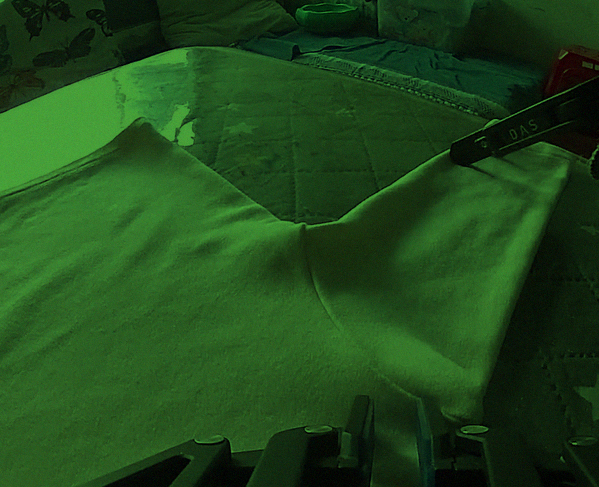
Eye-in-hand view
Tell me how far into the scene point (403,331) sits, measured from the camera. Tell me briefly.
The camera is 8.0 inches from point (403,331).

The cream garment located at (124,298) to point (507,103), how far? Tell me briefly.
Roughly 57.0 inches.

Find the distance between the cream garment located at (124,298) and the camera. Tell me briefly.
Roughly 8.8 inches.

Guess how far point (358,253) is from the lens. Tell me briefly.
I'd say 9.5 inches.

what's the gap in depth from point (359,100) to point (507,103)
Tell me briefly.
37.5 inches behind.

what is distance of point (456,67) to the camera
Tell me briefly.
Point (456,67) sits about 64.4 inches away.

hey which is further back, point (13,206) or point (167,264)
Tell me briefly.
It's point (13,206).

